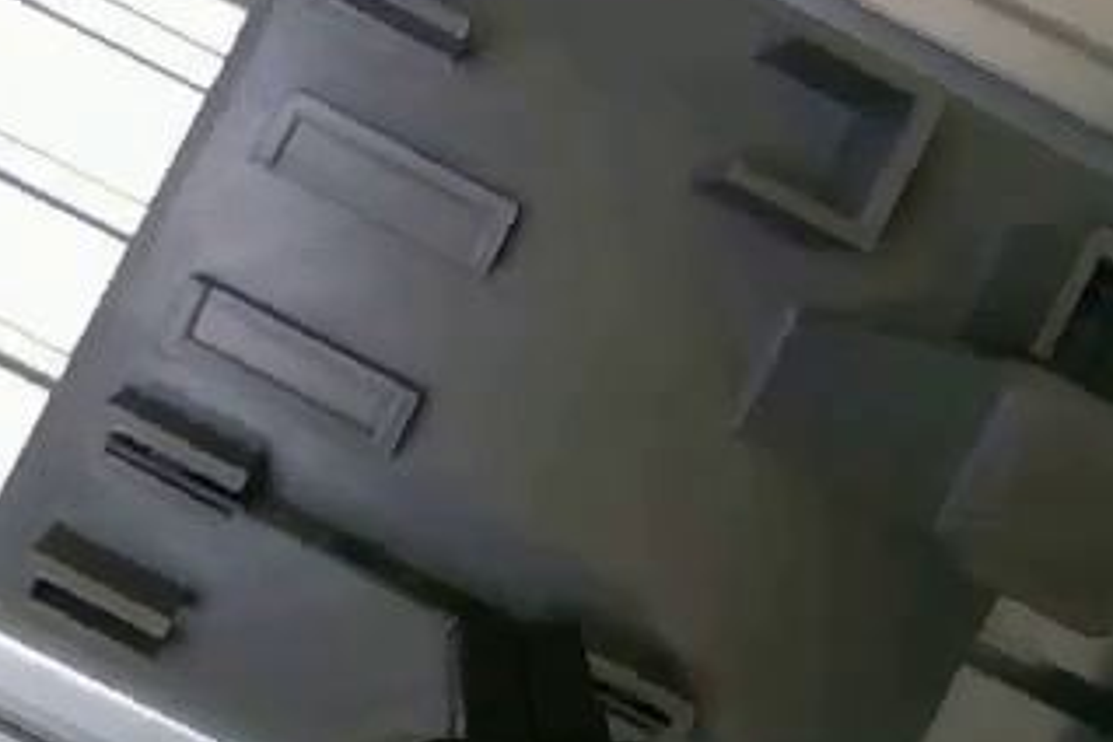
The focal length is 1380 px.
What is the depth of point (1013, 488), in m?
0.18
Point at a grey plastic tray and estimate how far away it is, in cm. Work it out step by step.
Position in the image: (519, 208)
Edge pixels: (162, 191), (977, 620)
Apparent span = √((977 - 162)² + (620 - 191)²) = 921 px
True span ≈ 21.4 cm
Depth = focal length · true span / apparent span = 1380 · 21.4 / 921 = 32.1 cm
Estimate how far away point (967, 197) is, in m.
0.32
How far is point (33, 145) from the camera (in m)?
0.33
